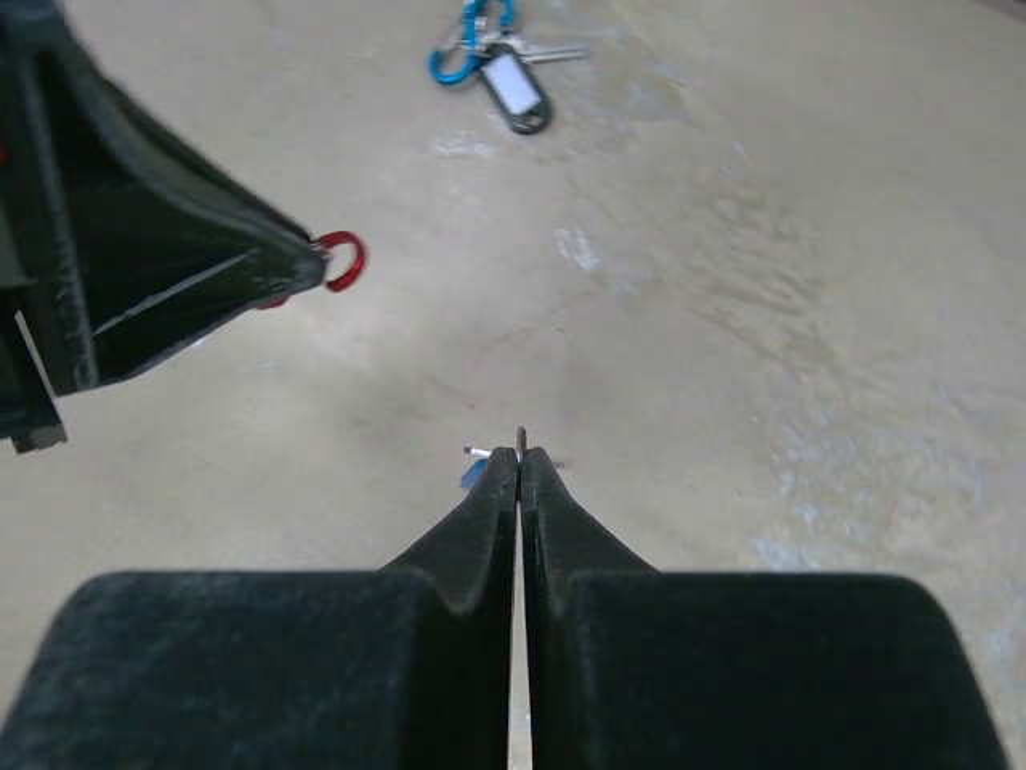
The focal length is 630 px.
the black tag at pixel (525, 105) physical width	2.2 cm
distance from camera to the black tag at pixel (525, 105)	29.0 cm
